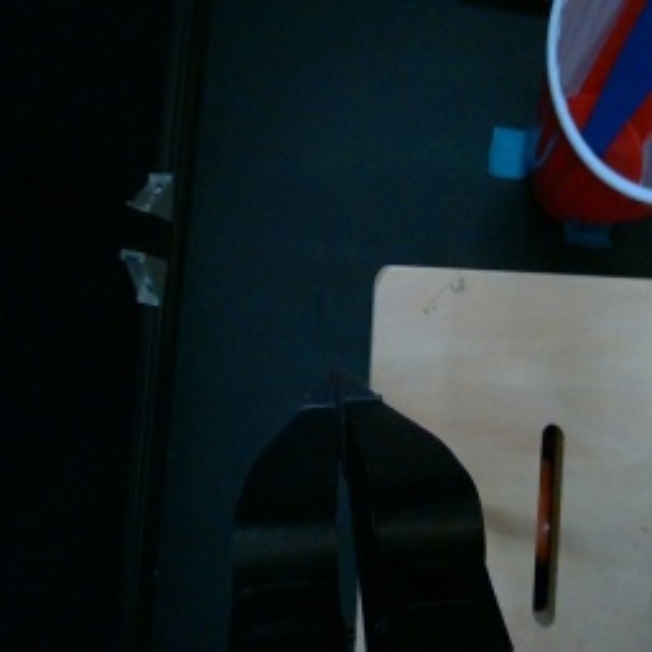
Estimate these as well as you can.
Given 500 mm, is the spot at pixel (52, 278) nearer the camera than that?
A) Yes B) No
A) Yes
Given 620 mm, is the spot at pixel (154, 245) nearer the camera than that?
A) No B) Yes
B) Yes
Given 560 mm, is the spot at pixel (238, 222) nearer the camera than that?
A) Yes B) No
A) Yes
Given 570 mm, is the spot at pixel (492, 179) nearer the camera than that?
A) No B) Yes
B) Yes
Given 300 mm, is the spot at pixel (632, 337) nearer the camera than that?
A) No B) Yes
B) Yes
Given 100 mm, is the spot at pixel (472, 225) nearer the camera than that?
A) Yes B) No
B) No
